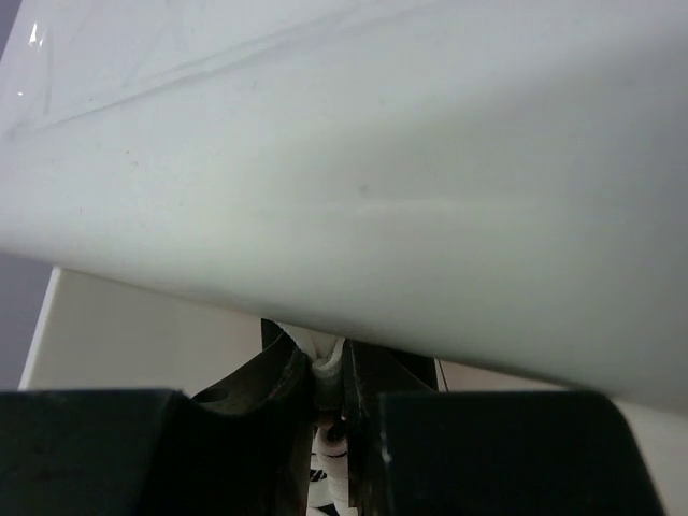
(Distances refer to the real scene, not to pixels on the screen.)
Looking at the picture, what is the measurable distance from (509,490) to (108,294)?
0.181 metres

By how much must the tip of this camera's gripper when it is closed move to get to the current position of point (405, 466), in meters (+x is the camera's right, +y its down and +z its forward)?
(0.009, -0.005, -0.119)

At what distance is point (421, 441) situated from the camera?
31 mm

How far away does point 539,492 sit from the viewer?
28 mm

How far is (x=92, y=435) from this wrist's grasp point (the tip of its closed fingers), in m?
0.118

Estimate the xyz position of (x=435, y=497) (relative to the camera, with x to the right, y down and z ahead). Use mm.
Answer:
(6, 16, 29)

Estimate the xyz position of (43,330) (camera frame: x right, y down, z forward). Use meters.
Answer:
(-0.115, 0.026, 0.160)

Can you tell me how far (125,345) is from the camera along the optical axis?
0.180 metres

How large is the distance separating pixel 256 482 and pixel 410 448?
0.033m

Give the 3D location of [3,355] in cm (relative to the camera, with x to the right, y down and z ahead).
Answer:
(-38.2, 10.5, 46.9)

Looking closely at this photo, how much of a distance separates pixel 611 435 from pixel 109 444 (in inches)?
1.49

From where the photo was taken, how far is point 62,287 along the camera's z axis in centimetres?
16.3

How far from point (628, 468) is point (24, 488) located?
4.4 centimetres

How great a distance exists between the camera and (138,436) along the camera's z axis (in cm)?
3.2

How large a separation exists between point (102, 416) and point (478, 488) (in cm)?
2.9

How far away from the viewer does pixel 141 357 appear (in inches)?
7.28

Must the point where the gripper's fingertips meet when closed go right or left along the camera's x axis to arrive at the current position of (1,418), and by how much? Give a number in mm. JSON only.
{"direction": "left", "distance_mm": 21}

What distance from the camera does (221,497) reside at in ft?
0.139

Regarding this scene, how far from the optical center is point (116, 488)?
29 mm

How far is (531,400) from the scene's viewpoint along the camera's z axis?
0.109 ft
